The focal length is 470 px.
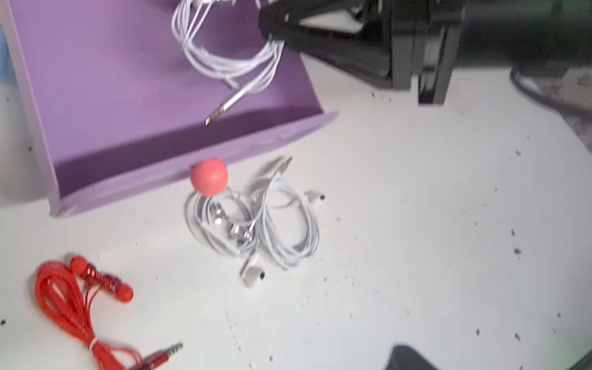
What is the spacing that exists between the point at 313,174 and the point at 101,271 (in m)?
0.215

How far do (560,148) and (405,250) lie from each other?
30.9 centimetres

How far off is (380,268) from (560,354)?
180mm

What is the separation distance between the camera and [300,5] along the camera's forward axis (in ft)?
0.934

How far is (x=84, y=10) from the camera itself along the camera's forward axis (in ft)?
0.898

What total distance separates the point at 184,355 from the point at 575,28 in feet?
0.907

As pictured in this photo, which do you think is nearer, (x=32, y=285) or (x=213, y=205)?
(x=32, y=285)

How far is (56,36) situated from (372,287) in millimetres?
318

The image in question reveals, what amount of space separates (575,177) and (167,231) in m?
0.514

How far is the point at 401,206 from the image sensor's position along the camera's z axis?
50.5 cm

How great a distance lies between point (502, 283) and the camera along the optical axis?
53.1cm

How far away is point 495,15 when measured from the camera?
0.796ft

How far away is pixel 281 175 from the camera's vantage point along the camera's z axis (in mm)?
441

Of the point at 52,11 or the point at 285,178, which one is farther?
the point at 285,178

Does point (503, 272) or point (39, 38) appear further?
point (503, 272)

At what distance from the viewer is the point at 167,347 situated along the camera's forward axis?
331mm

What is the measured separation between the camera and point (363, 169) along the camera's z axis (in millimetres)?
501

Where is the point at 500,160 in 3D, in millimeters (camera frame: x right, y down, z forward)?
(211, -33, 618)

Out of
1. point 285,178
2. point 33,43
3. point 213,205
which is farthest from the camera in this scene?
point 285,178

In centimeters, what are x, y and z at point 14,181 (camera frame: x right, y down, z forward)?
(-20.1, 0.1, 30.7)

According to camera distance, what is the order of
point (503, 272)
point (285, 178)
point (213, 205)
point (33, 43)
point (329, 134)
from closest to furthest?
point (33, 43) → point (213, 205) → point (285, 178) → point (329, 134) → point (503, 272)

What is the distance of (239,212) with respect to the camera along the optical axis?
15.96 inches

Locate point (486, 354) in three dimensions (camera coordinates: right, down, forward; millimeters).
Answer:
(144, 125, 485)
